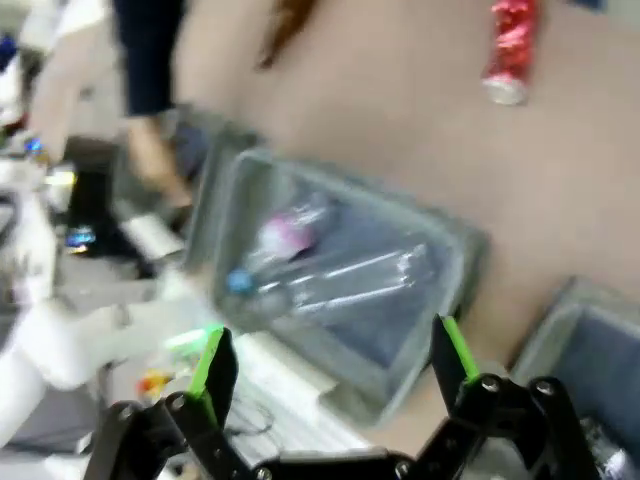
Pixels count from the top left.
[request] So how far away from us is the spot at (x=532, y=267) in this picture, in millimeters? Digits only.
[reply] 333
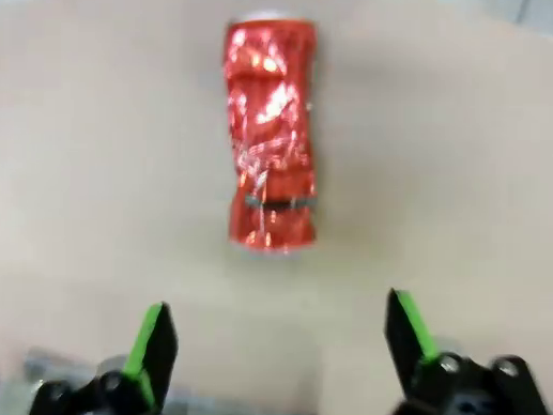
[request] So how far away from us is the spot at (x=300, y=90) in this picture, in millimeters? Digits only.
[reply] 193
